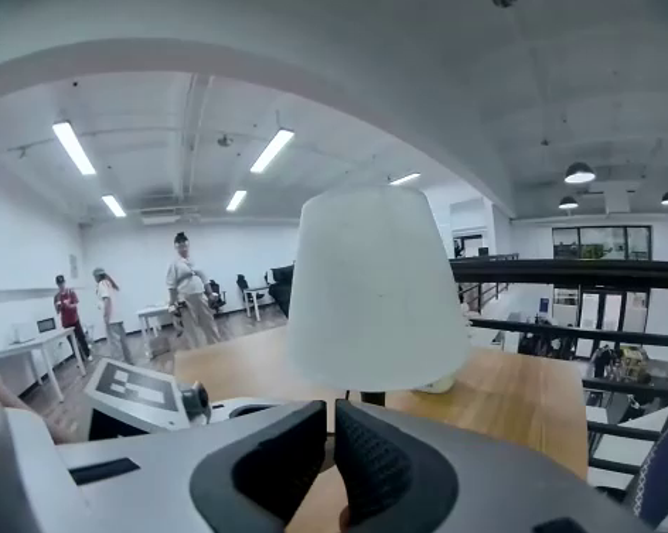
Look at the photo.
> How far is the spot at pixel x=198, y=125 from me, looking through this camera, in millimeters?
2694
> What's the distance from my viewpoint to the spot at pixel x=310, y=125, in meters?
3.573
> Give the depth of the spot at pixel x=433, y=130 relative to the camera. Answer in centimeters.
201.6
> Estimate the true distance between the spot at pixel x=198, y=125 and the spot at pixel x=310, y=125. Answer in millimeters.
1875
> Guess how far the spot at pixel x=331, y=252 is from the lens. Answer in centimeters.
18.7
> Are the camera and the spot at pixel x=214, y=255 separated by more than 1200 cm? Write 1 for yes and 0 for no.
0
